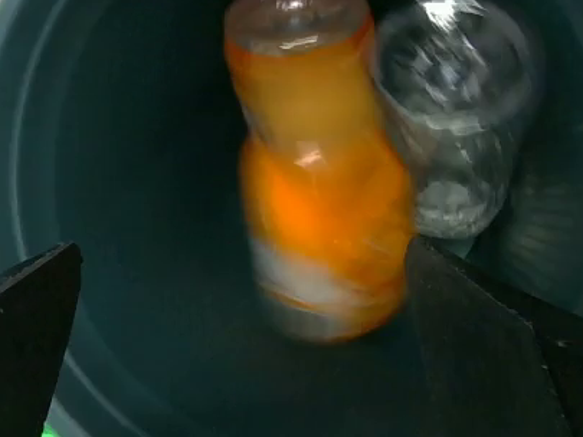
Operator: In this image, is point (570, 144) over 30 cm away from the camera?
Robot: No.
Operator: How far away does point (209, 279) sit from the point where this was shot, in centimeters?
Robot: 28.6 cm.
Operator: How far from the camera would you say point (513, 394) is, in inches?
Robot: 3.6 in.
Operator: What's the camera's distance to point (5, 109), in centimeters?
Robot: 19.7 cm.
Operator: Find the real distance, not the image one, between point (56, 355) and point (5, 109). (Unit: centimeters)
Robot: 10.8 cm.
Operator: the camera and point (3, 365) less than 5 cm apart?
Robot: No.
